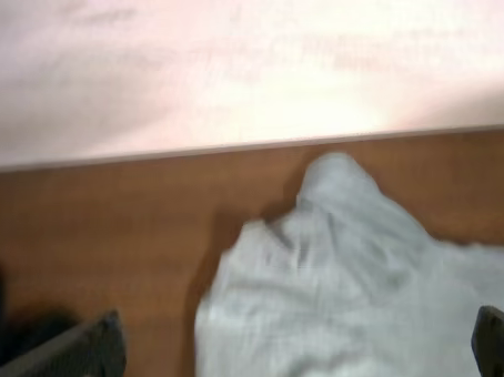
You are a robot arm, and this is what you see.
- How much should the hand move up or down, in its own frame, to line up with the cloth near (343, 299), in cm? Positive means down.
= 15.1
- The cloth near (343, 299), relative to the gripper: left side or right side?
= right
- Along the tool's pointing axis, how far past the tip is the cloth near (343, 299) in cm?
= 18.1
